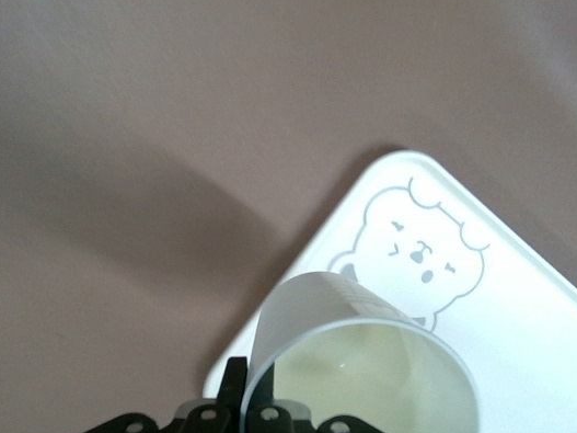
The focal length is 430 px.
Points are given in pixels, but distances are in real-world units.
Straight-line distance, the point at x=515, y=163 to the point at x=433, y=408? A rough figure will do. 19 cm
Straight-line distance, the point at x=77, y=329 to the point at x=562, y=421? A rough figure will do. 37 cm
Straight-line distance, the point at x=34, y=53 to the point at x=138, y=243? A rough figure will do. 12 cm
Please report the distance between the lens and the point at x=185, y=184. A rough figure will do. 25 cm
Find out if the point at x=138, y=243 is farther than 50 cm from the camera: No
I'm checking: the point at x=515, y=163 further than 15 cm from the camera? Yes
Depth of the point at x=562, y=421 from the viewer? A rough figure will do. 33 cm
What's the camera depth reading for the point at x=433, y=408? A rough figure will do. 16 cm
